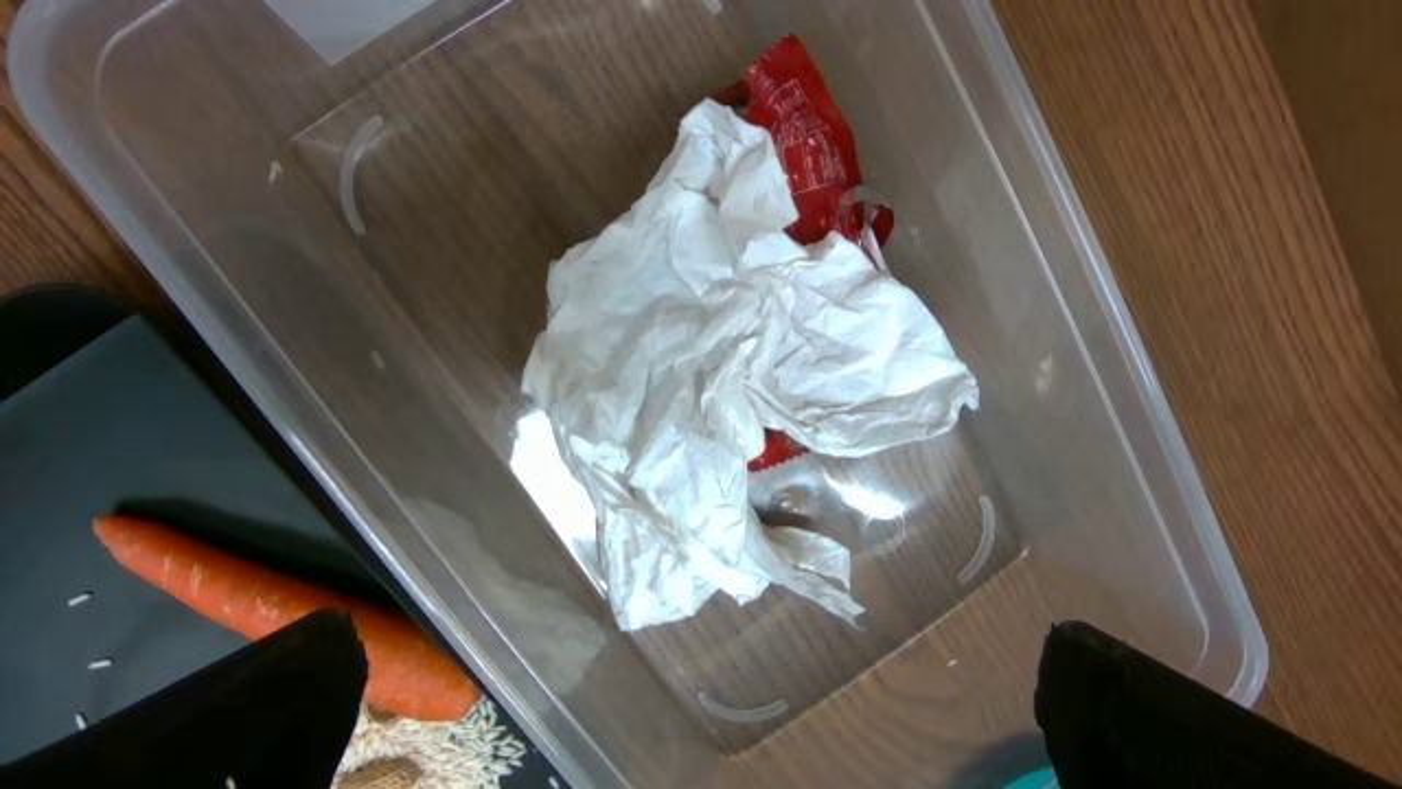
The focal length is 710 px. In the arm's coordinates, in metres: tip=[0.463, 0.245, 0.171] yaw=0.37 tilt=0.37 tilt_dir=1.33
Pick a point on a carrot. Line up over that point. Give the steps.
Carrot: pixel (250, 599)
Spot straight below the gripper: (610, 436)
Offset right in the image ≈ -0.115 m
Offset up in the image ≈ -0.053 m
Image right, in the arm's axes = (cos(yaw), sin(yaw)) = (cos(0.37), sin(0.37)) = (0.932, 0.362)
Image up, in the arm's axes = (-sin(yaw), cos(yaw)) = (-0.362, 0.932)
Move = offset right × image right + offset up × image up = -0.115 × (0.932, 0.362) + (-0.053) × (-0.362, 0.932) = (-0.088, -0.091) m
Target = tip + move = (0.463, 0.245) + (-0.088, -0.091) = (0.375, 0.154) m
Distance to move = √((-0.088)² + (-0.091)²) = 0.127 m
Already lined up (within 0.02 m)? 0.127 ≥ 0.02, so no
